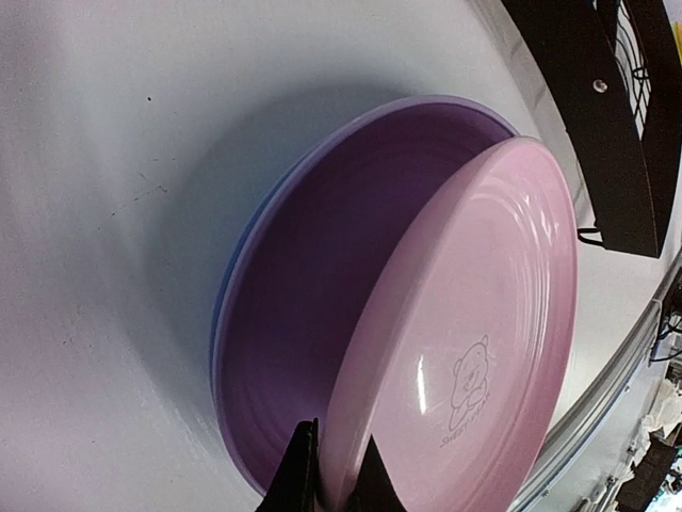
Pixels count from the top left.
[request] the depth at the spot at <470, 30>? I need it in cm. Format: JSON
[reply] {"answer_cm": 17.5}
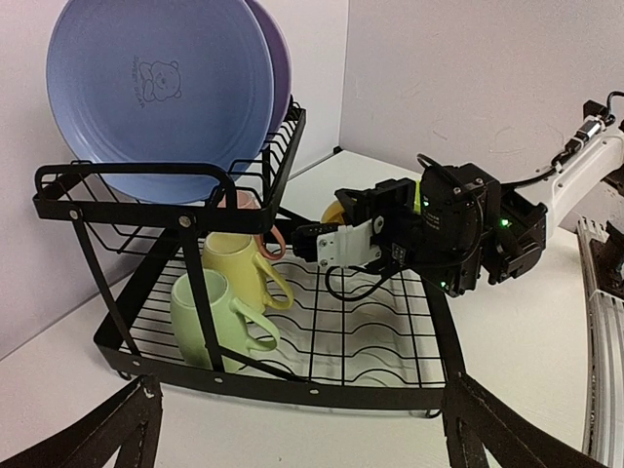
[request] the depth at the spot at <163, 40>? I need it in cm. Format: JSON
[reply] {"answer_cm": 20.6}
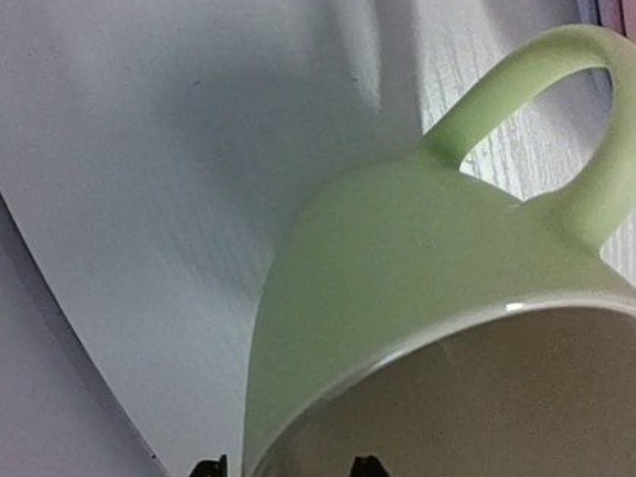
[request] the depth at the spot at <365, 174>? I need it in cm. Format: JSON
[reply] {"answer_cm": 14.2}
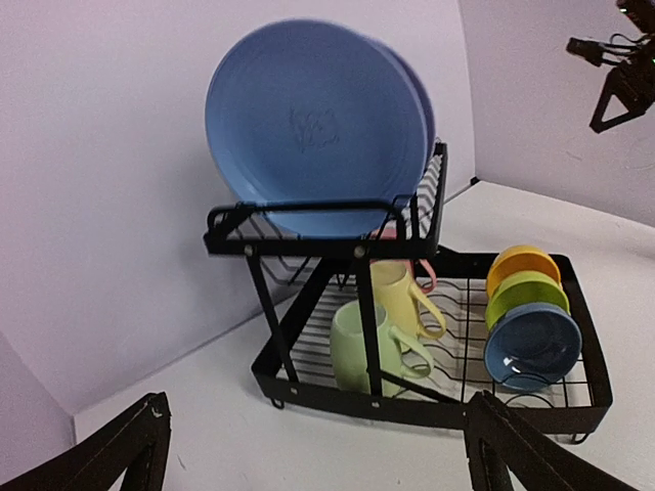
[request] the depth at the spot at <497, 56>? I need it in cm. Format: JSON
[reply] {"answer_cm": 73.7}
